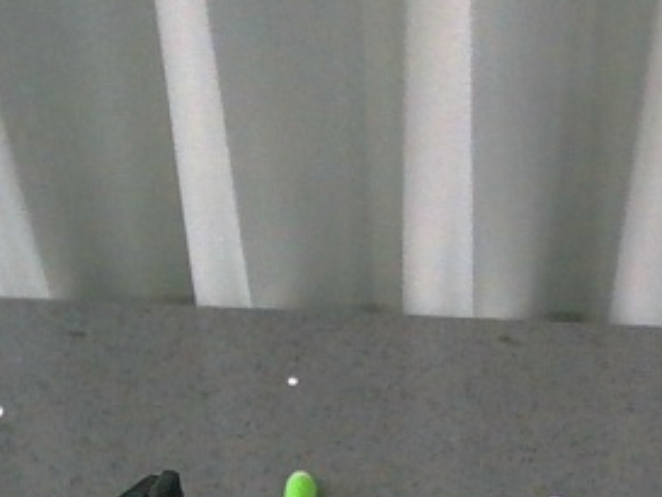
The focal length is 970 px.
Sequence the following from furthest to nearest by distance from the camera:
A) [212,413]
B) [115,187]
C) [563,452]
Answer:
1. [115,187]
2. [212,413]
3. [563,452]

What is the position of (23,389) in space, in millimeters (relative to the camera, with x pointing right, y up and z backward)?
(-182, -85, -608)

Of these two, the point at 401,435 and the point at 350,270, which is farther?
the point at 350,270

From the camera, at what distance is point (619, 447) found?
52.7 cm

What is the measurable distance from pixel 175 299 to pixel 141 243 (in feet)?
0.15

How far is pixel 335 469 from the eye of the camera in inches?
20.72

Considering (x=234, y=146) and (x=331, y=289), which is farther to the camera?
(x=331, y=289)

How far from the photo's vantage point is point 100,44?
25.41 inches

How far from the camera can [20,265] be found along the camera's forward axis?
2.274 ft

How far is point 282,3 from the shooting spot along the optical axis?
1.947 feet

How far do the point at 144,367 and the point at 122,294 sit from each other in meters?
0.13

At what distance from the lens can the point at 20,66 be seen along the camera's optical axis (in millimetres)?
633

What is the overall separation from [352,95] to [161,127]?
128 mm

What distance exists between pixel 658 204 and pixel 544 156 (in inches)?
3.15

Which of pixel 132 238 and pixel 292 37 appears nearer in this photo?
pixel 292 37

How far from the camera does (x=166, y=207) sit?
2.270ft

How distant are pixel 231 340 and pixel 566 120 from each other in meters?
0.26

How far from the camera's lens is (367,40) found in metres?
0.61

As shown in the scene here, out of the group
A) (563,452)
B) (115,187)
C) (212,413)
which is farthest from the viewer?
(115,187)

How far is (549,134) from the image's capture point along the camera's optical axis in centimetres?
60.1

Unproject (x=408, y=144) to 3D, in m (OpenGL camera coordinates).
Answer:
(0.050, 0.065, -0.615)

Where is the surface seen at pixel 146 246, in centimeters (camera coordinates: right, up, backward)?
(-12.8, 0.1, -71.7)

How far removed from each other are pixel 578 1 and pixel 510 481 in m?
0.28
